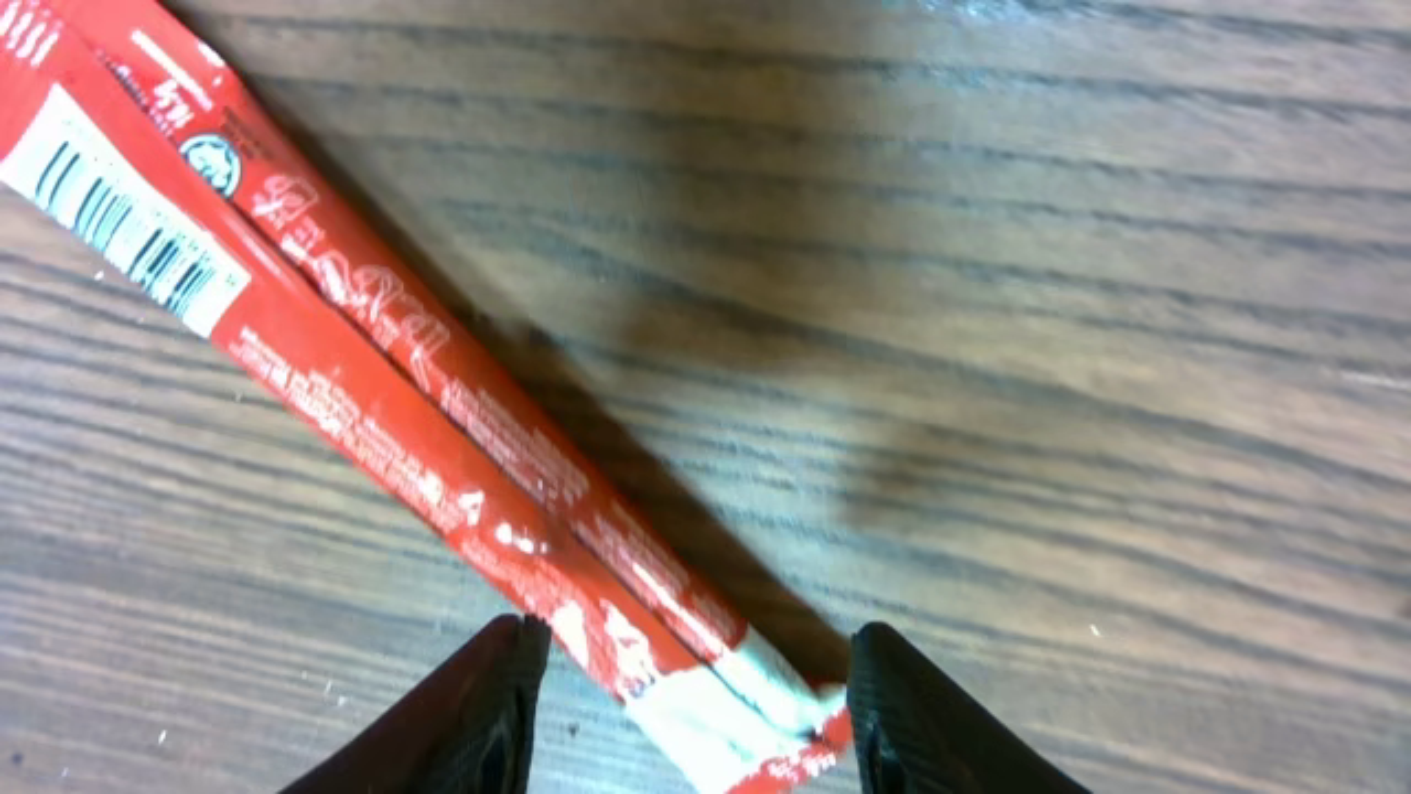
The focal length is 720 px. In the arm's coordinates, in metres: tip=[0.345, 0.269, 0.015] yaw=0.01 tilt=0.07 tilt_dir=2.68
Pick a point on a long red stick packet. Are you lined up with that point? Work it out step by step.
Long red stick packet: at (442, 442)
Where the gripper would land: (706, 568)
Offset right in the picture ≈ -0.038 m
Offset up in the picture ≈ 0.022 m
Picture right, in the arm's axes = (cos(yaw), sin(yaw)) = (cos(0.01), sin(0.01)) = (1.000, 0.010)
Picture up, in the arm's axes = (-sin(yaw), cos(yaw)) = (-0.010, 1.000)
Move = offset right * picture right + offset up * picture up = -0.038 * (1.000, 0.010) + 0.022 * (-0.010, 1.000) = (-0.038, 0.022) m
Target = tip + move = (0.345, 0.269) + (-0.038, 0.022) = (0.307, 0.291) m
Length of the move = sqrt((-0.038)^2 + 0.022^2) = 0.044 m
Lined up (within 0.02 m)? 0.044 >= 0.02, so no
